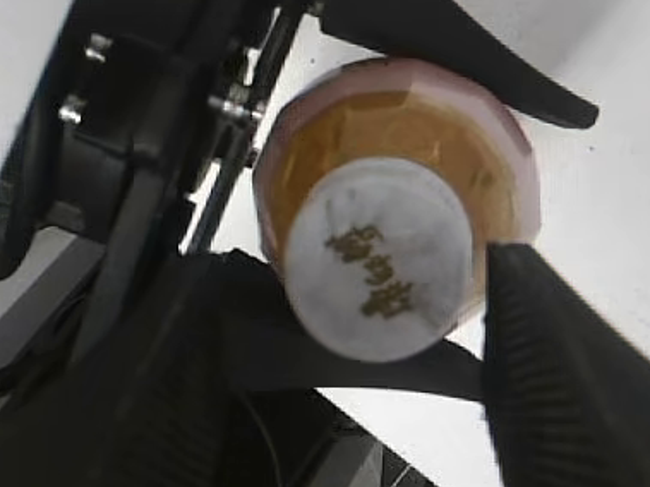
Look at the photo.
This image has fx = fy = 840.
Which of the bottle @ (397, 167) or the white cap @ (378, 252) would a wiper moving downward from the image's top border reach sooner?
(A) the bottle
(B) the white cap
A
Which of the white cap @ (378, 252) or the bottle @ (397, 167) survives longer if the picture is cropped downward from its top?
(A) the bottle
(B) the white cap
B
